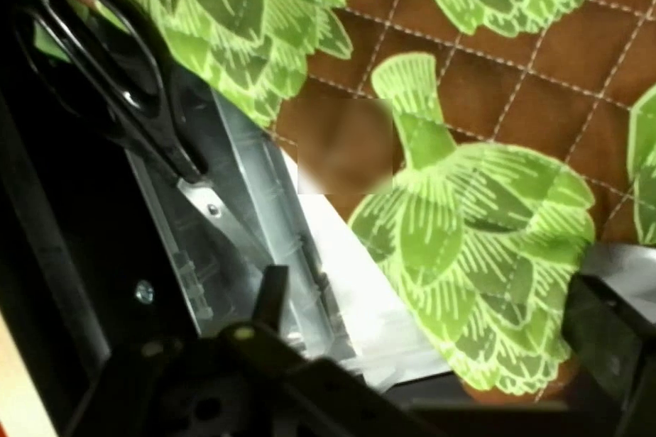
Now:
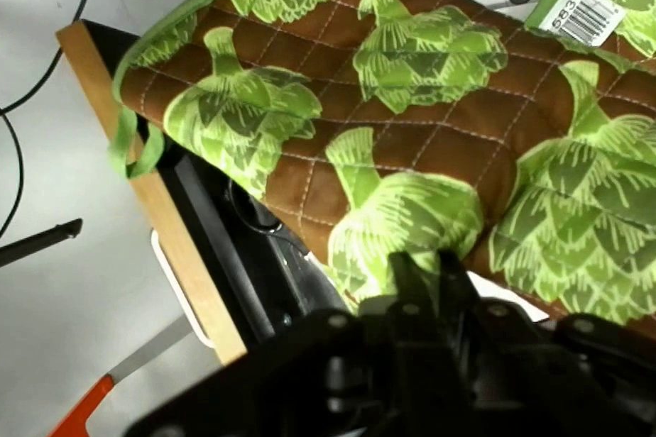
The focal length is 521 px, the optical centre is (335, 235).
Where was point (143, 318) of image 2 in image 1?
hidden
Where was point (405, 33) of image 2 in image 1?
out of view
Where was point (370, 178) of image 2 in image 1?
moved
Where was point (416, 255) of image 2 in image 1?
moved
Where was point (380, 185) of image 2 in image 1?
moved
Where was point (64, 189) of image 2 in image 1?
hidden
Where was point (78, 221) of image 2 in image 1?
out of view
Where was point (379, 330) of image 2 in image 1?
on the gripper
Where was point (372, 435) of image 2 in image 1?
on the gripper
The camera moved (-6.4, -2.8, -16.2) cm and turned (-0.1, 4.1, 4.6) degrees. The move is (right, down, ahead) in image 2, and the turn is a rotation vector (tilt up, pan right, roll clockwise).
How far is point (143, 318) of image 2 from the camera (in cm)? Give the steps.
Match in image 1: hidden, so can't triangulate
Depth ≈ 122.5 cm
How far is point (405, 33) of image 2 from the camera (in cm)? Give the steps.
Match in image 1: out of view, so can't triangulate
Depth ≈ 22.2 cm
